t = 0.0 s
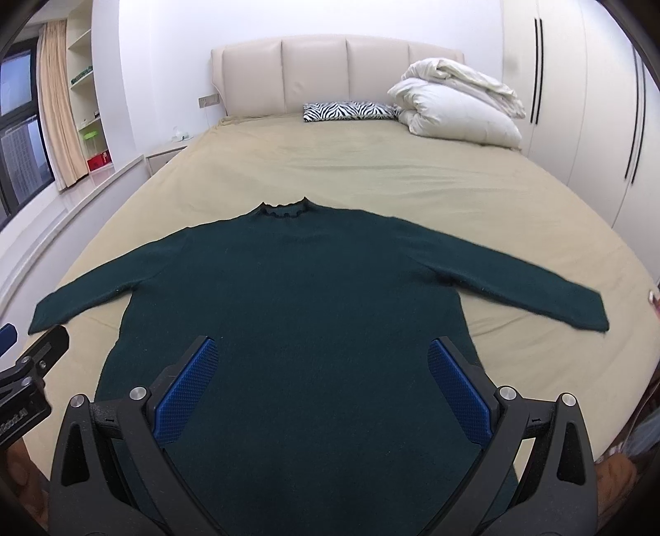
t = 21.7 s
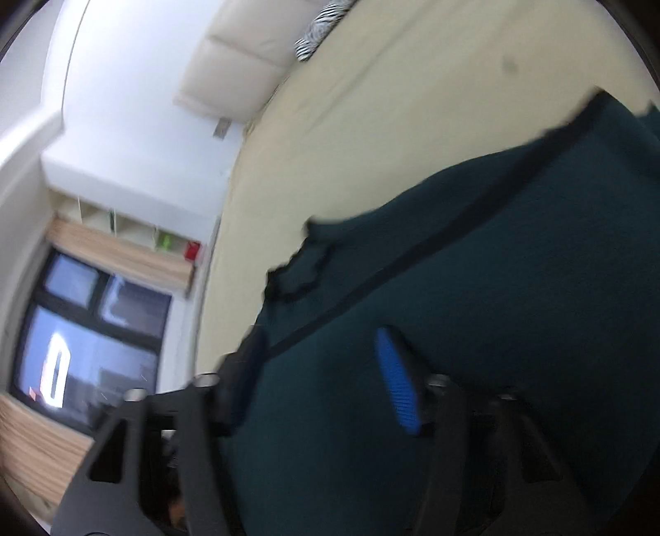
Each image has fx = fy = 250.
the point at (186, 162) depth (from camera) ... 166 cm.
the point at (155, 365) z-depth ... 188 cm.
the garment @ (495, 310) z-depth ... 7 cm.
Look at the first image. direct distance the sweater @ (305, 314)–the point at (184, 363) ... 18 cm.
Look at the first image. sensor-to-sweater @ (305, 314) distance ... 26 cm.
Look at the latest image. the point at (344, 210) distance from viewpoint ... 25 cm.
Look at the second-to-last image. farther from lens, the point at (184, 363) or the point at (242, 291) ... The point at (242, 291).
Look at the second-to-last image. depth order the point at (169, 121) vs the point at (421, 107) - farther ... The point at (169, 121).
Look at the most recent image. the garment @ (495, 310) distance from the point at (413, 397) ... 4 cm.
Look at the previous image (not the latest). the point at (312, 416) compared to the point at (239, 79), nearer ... The point at (312, 416).
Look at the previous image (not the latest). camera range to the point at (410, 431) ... 17 cm.
